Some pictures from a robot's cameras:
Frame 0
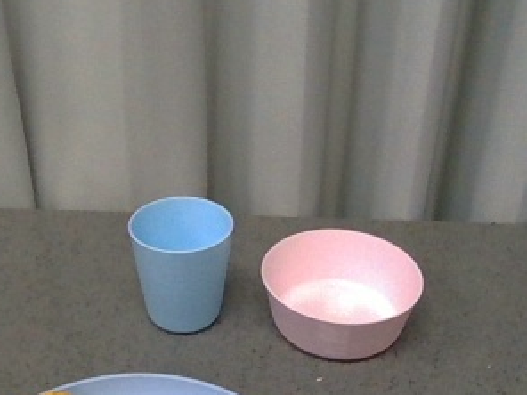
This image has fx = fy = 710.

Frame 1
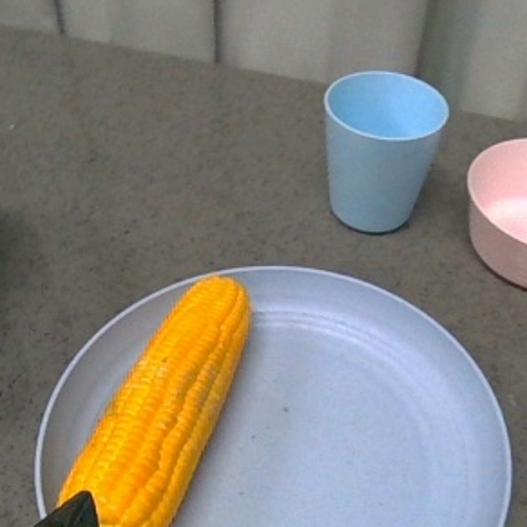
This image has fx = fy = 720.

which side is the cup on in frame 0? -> left
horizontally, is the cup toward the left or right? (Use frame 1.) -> right
